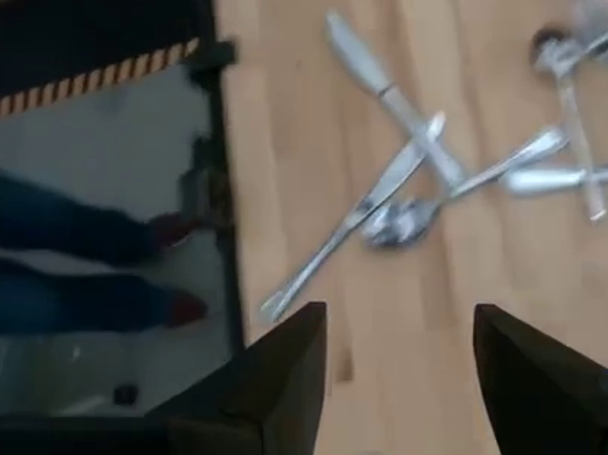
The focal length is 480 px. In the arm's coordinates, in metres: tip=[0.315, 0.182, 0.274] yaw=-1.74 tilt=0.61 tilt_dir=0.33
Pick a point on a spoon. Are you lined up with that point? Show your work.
Spoon: pixel (400, 225)
Going straight down, the gripper lands at: (483, 317)
Offset right in the image ≈ -0.062 m
Offset up in the image ≈ 0.074 m
Image right, in the arm's axes = (cos(yaw), sin(yaw)) = (cos(-1.74), sin(-1.74)) = (-0.168, -0.986)
Image up, in the arm's axes = (-sin(yaw), cos(yaw)) = (0.986, -0.168)
Move = offset right · image right + offset up · image up = -0.062 · (-0.168, -0.986) + 0.074 · (0.986, -0.168) = (0.083, 0.049) m
Goal = tip + move = (0.315, 0.182) + (0.083, 0.049) = (0.398, 0.231) m
Length of the move = √(0.083² + 0.049²) = 0.096 m
Lined up (within 0.02 m)? 0.096 ≥ 0.02, so no
